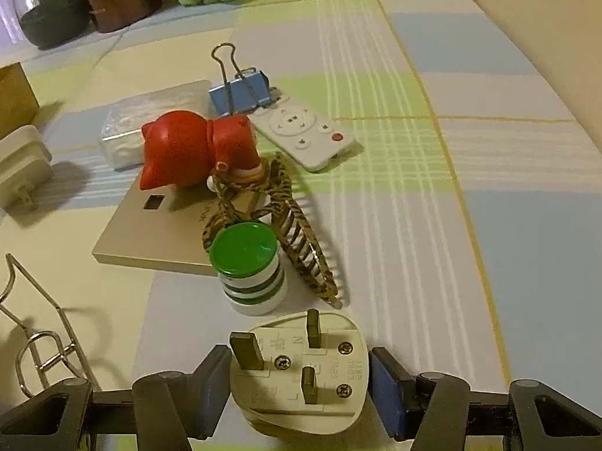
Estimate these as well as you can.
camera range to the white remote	27.7 cm
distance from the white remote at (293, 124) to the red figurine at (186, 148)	8.0 cm
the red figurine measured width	4.0 cm
